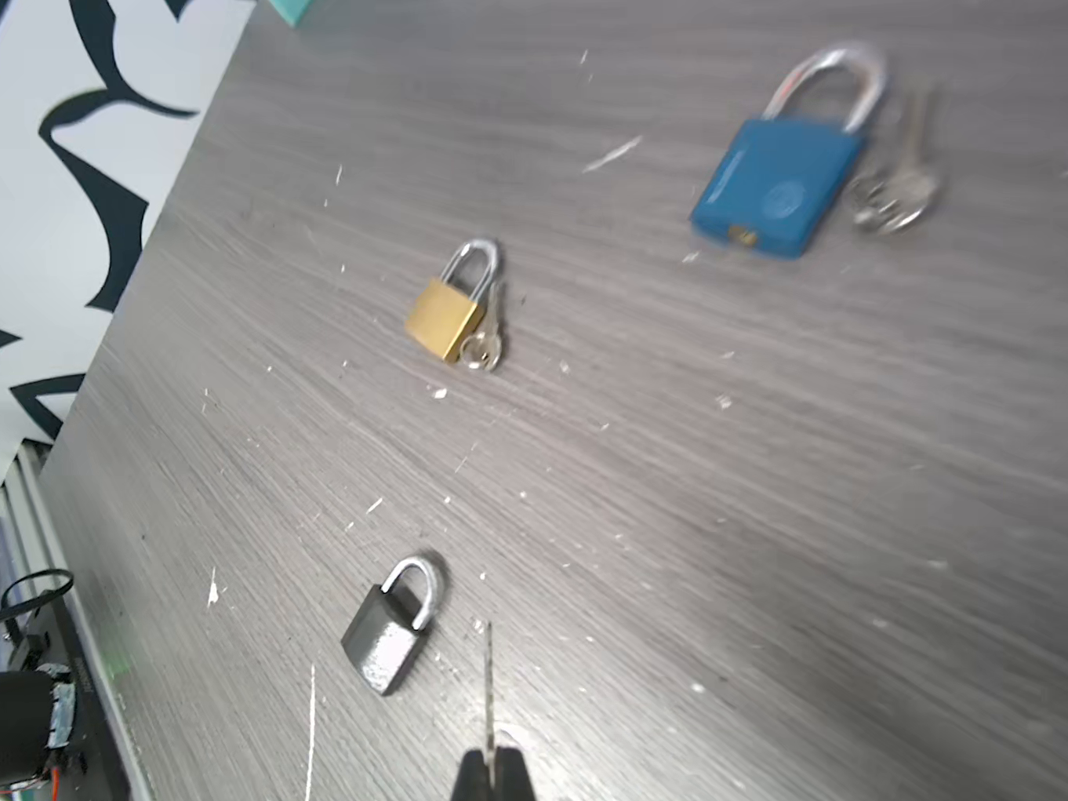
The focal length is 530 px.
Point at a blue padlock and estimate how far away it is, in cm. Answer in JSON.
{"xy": [790, 157], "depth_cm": 16.3}
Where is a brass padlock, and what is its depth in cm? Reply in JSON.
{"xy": [445, 314], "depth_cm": 23.7}
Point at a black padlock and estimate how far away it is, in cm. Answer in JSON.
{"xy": [382, 640], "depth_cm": 21.2}
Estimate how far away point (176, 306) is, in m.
0.412
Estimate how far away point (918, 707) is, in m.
0.130
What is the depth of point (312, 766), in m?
0.234
